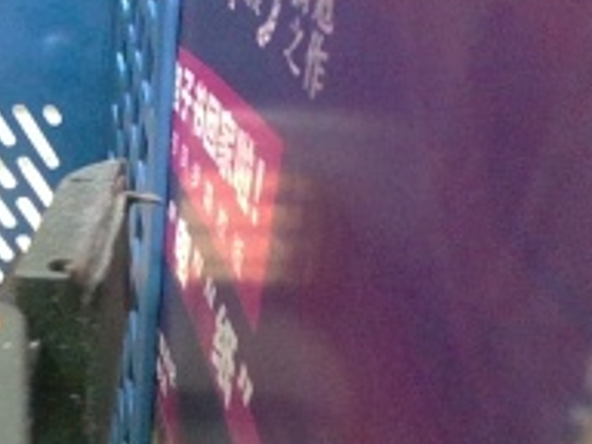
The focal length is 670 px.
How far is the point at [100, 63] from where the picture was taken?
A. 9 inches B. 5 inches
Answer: A. 9 inches
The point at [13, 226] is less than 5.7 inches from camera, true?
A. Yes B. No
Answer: B. No
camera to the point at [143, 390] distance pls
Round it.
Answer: 6 inches
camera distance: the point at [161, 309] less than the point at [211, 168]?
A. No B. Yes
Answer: A. No
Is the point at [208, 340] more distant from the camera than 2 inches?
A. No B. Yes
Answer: B. Yes
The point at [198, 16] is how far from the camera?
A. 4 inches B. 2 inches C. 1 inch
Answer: A. 4 inches
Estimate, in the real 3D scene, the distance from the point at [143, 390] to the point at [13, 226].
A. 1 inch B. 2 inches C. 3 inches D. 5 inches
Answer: D. 5 inches
